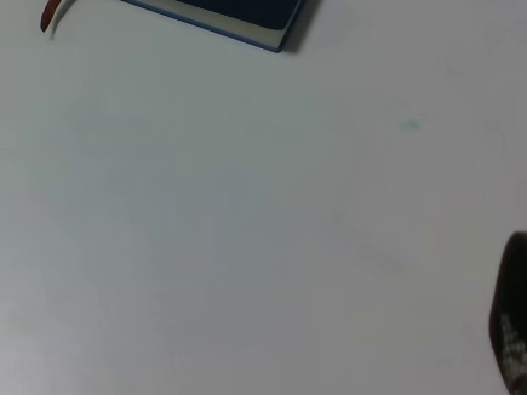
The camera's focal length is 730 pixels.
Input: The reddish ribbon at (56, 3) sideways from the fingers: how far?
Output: left: 2.4 inches
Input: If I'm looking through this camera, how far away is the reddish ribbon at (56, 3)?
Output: 17.0 inches
